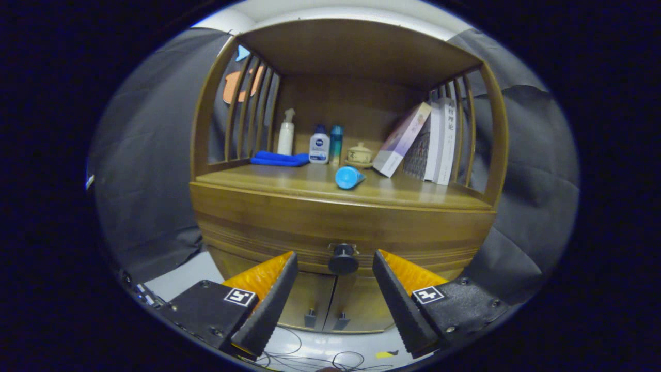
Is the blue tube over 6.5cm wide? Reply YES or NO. NO
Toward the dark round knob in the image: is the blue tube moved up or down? Down
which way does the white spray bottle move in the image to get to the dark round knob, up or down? Down
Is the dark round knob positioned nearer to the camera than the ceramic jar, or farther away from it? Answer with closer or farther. Closer
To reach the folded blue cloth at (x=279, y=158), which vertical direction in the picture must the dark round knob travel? Up
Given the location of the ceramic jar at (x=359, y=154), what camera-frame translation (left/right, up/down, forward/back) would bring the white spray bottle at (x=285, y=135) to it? 22.0cm to the right, 7.8cm down, 2.0cm back
